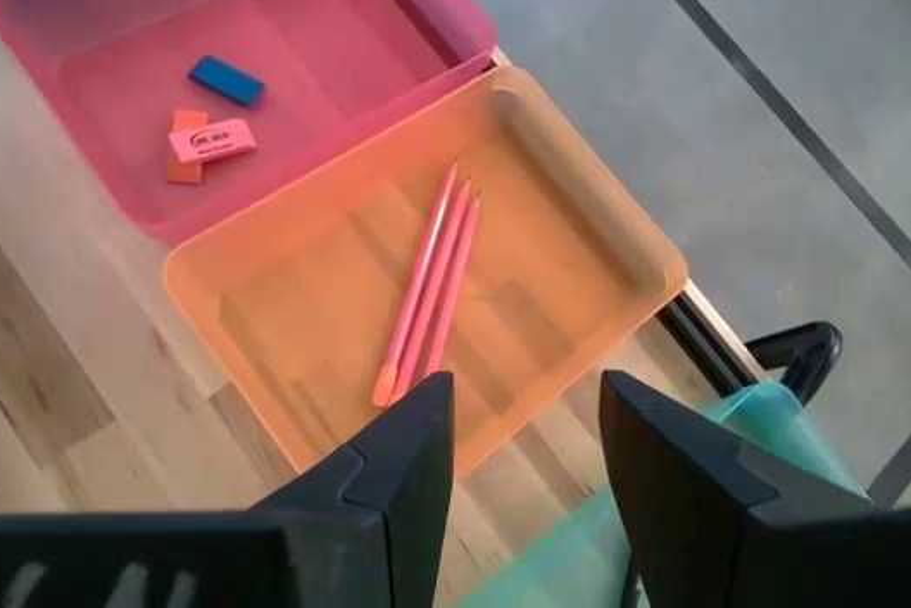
[INFO] wrist-cam gripper alignment to the blue eraser at (216, 75) (cm; count right and up as positive): [-19.5, +6.6]
[INFO] the teal bin at (565, 574) lateral position vs fingertips (cm; count right as positive): +4.2
[INFO] TCP delta to the pink eraser at (219, 140) (cm; count right and up and forward as positive): [-18.5, +2.5, +28.6]
[INFO] the teal bin at (565, 574) z distance from camera (cm): 34.9
[INFO] the orange bin at (289, 280) L/R of the fingertips: left
[INFO] side offset from the fingertips to the pink bin at (358, 52) (cm; count right as positive): -10.6
[INFO] vertical aim offset for the pink bin at (358, 52), gripper frame (cm; positive means up): +8.3
[INFO] the blue eraser at (216, 75) distance along gripper axis (cm): 31.9
